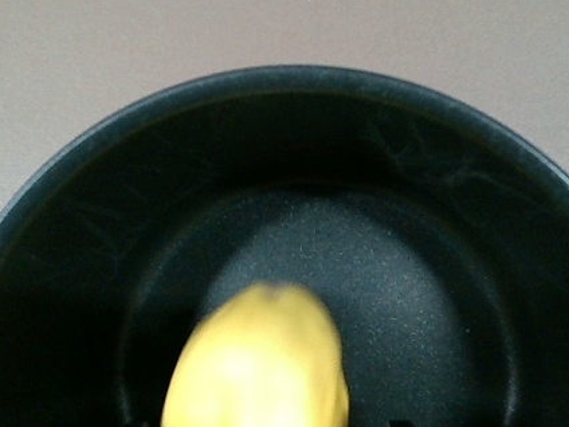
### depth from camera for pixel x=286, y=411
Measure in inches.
5.4 in

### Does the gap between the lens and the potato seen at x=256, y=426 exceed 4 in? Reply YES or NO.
YES

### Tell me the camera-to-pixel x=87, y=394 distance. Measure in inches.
7.1 in

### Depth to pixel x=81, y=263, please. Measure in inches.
6.4 in

